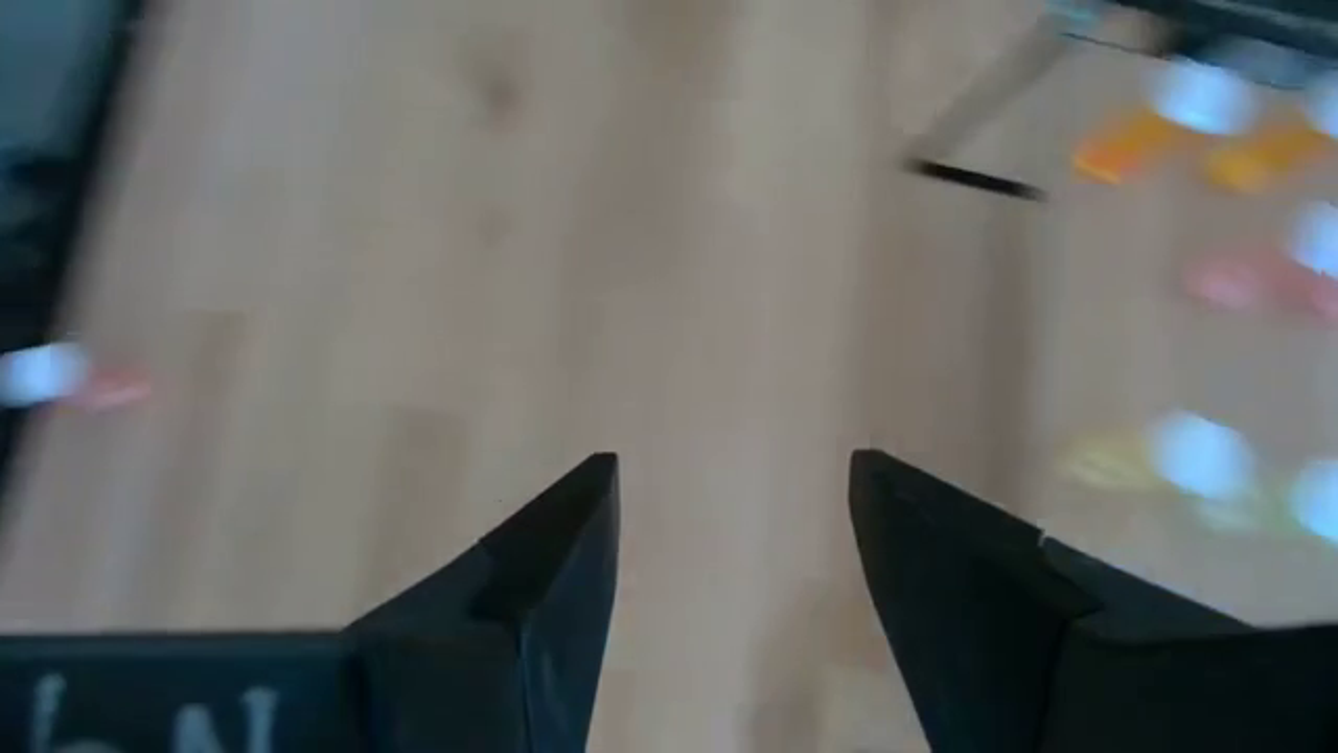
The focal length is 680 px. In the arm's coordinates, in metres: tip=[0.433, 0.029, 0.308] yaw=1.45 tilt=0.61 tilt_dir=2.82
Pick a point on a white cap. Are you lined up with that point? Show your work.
White cap: pixel (1201, 93)
Going straight down, the gripper lands at: (614, 519)
Error right in the picture ≈ 0.223 m
Error up in the picture ≈ 0.166 m
Picture right, in the arm's axes = (cos(yaw), sin(yaw)) = (cos(1.45), sin(1.45)) = (0.121, 0.993)
Picture up, in the arm's axes = (-sin(yaw), cos(yaw)) = (-0.993, 0.121)
Move = error right · picture right + error up · picture up = 0.223 · (0.121, 0.993) + 0.166 · (-0.993, 0.121) = (-0.138, 0.242) m
New position = tip + move = (0.433, 0.029) + (-0.138, 0.242) = (0.295, 0.271) m
Length of the move = √((-0.138)² + 0.242²) = 0.279 m
Lined up (within 0.02 m)? 0.279 ≥ 0.02, so no
